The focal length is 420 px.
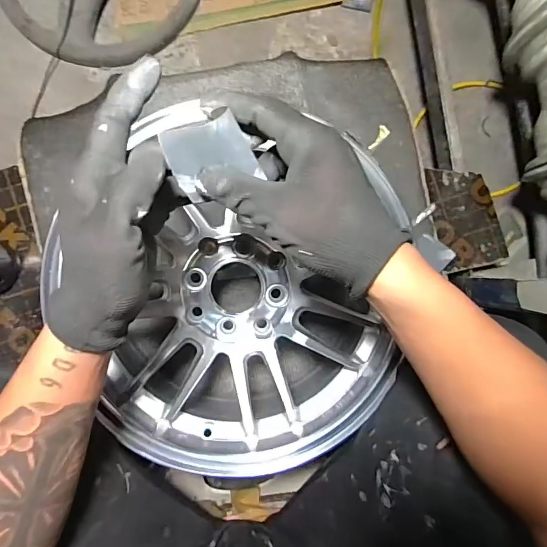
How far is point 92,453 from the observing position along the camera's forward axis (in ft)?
1.367

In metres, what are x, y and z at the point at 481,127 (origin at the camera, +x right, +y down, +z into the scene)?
(0.436, -0.310, 0.897)

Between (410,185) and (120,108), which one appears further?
(410,185)

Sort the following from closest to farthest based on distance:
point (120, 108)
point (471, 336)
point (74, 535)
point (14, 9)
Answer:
1. point (120, 108)
2. point (471, 336)
3. point (74, 535)
4. point (14, 9)

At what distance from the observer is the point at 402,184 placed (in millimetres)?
669

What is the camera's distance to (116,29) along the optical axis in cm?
79.3

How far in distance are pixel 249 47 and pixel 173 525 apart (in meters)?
0.842

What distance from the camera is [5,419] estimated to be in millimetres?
268

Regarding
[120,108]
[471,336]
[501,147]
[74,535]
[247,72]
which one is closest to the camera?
[120,108]

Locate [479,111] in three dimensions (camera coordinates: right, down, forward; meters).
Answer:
(0.428, -0.340, 0.888)

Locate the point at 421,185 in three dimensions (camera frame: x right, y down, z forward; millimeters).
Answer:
(233, -140, 672)

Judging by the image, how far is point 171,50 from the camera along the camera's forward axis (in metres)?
0.830

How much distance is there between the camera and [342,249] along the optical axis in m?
0.248

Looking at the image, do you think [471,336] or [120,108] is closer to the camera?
[120,108]

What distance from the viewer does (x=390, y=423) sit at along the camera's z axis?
41.6cm

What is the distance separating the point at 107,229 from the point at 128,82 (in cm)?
9.0

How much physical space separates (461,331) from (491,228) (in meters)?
0.492

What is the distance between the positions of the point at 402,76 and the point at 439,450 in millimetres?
761

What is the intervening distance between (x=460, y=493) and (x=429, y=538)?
54 mm

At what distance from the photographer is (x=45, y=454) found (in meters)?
0.281

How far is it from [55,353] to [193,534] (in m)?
0.331

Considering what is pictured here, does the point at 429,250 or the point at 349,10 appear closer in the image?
the point at 429,250

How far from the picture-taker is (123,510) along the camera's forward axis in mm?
424
